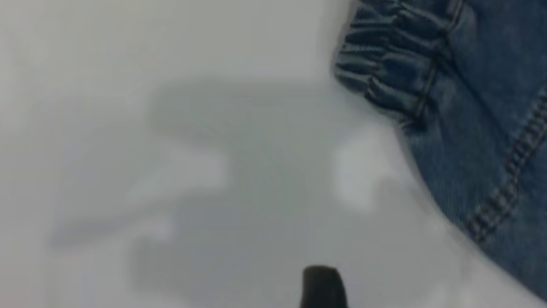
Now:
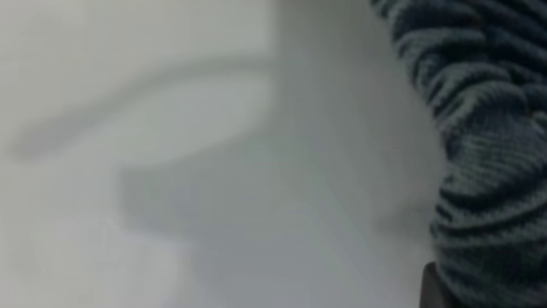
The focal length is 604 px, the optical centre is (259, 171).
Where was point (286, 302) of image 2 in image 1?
[346, 230]
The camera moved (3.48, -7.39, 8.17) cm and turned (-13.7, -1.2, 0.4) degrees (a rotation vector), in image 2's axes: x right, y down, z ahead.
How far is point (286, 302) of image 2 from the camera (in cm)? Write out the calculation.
In image 1: (346, 230)
Lens distortion: small
Corrected for the turn = (346, 230) rotated by (13.7, 1.2, -0.4) degrees = (359, 84)
Shift in y = 84 − 302 = -218 px
Pixels from centre = 84 − 171 = -87 px
Depth = (focal length × move down − pixels from centre × move ahead) / shift = (604 × (-7.39) − (-87) × 8.17) / (-218) = (-4463.56 − (-710.79)) / (-218) = -3752.77 / (-218) = 17.2 cm
